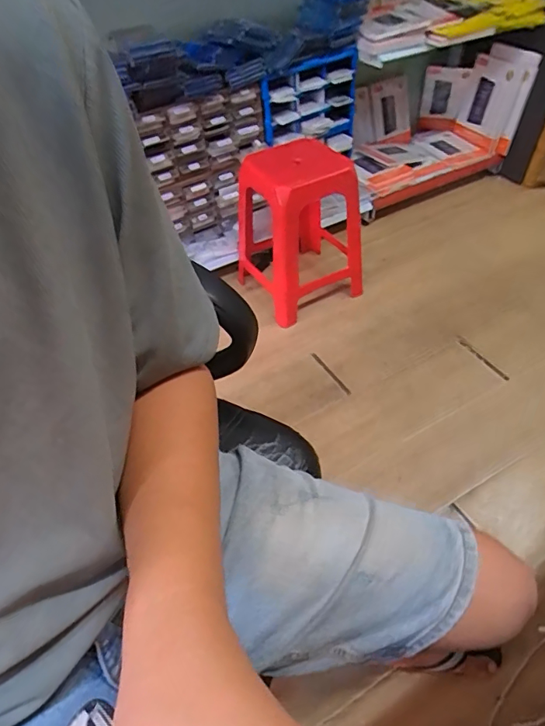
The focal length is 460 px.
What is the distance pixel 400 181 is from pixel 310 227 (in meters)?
0.44

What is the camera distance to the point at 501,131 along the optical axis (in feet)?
6.82

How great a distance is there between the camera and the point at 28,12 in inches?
7.34

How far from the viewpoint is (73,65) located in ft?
0.66

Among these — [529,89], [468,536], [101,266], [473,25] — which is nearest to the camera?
[101,266]

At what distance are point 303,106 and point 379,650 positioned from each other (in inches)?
62.69

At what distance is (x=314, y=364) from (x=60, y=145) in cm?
117.4

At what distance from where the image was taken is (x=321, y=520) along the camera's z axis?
17.35 inches

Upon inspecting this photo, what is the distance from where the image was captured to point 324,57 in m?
1.46

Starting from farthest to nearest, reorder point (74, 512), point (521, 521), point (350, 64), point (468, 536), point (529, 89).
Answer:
point (529, 89), point (350, 64), point (521, 521), point (468, 536), point (74, 512)

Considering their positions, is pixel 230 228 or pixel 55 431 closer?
pixel 55 431

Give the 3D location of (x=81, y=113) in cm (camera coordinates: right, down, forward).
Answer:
(-8.4, -11.1, 20.4)

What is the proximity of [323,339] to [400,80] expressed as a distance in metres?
1.07

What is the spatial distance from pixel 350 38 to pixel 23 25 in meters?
1.64

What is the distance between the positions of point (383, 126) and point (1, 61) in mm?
2233

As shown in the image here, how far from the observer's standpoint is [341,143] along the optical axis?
1.65 m

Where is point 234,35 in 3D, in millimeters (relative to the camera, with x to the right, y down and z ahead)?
(-114, -995, 1401)

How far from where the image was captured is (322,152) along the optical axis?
1359 millimetres

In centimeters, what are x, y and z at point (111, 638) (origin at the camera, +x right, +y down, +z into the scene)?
(-12.0, 20.5, 34.2)

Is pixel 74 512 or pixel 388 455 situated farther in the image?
pixel 388 455

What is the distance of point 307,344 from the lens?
1410 mm

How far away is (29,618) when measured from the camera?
0.28m
